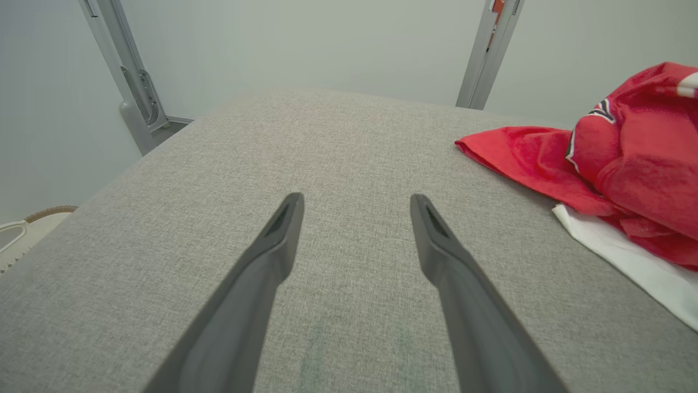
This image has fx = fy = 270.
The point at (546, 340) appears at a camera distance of 15.0 cm.
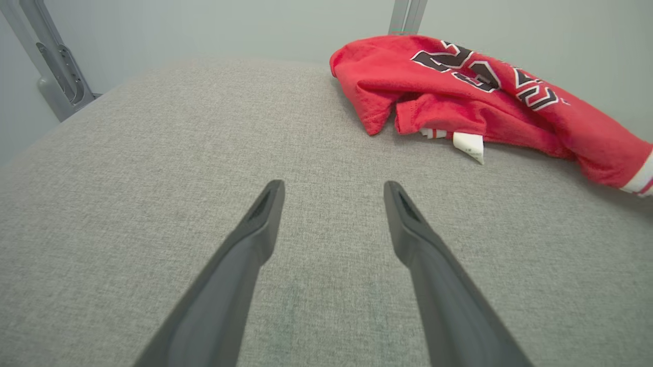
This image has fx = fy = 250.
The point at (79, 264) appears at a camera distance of 14.4 cm.
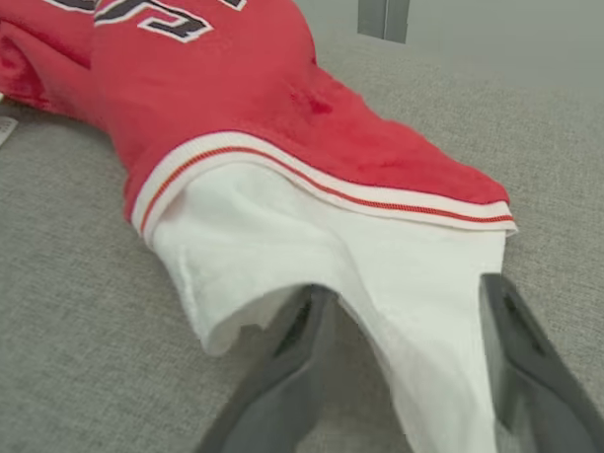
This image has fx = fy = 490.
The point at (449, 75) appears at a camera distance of 31.9 cm.
